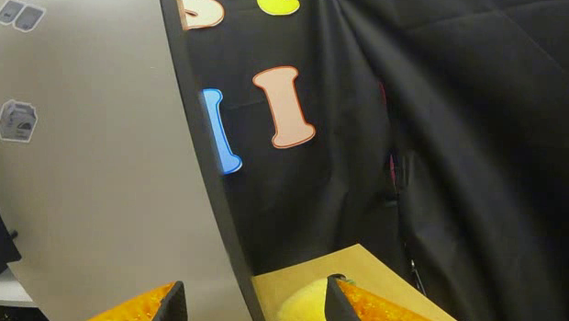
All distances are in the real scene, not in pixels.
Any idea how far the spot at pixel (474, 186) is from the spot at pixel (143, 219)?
Around 83 centimetres.
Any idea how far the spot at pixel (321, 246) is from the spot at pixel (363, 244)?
Around 18 centimetres.
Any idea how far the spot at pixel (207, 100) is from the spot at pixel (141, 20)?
Around 70 centimetres.
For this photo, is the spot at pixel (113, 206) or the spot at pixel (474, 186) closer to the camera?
The spot at pixel (113, 206).
